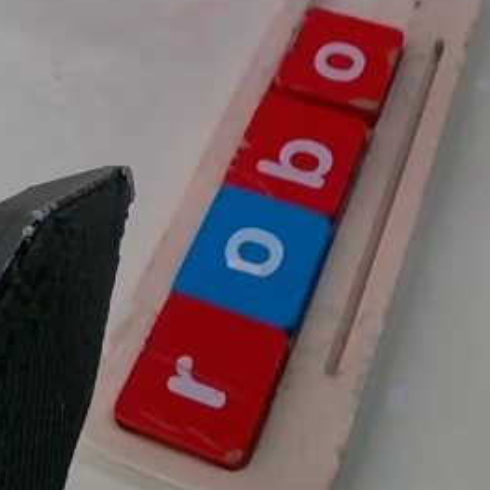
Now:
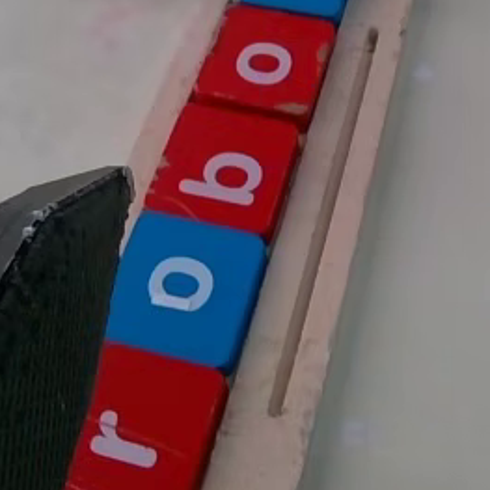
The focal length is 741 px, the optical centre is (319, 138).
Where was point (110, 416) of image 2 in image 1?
[186, 360]
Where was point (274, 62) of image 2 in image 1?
[349, 61]
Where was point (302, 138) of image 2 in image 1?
[370, 133]
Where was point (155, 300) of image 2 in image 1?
[230, 264]
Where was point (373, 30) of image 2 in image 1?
[440, 41]
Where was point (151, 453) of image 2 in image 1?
[221, 396]
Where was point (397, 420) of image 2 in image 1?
[440, 391]
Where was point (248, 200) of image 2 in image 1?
[319, 183]
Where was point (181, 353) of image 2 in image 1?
[252, 311]
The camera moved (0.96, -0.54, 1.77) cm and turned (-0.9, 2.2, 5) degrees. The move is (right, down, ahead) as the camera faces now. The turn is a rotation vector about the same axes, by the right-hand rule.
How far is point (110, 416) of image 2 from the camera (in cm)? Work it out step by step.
In image 1: (186, 360)
Lens distortion: small
Corrected for the turn = (186, 360) rotated by (0.9, -2.2, -5) degrees = (177, 361)
Parallax in x = 177 − 110 = 67 px
Pixels from centre = 177 − 319 = -142 px
Depth = (focal length × move right − pixels from centre × move ahead) ÷ parallax = (741 × 0.96 − (-142) × 1.77) ÷ 67 = (711.36 − (-251.34)) ÷ 67 = 962.7 ÷ 67 = 14.4 cm
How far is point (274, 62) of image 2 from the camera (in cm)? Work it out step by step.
In image 1: (349, 61)
Lens distortion: small
Corrected for the turn = (349, 61) rotated by (0.9, -2.2, -5) degrees = (313, 48)
Parallax in x = 313 − 274 = 39 px
Pixels from centre = 313 − 319 = -6 px
Depth = (focal length × move right − pixels from centre × move ahead) ÷ parallax = (741 × 0.96 − (-6) × 1.77) ÷ 39 = (711.36 − (-10.62)) ÷ 39 = 721.98 ÷ 39 = 18.5 cm
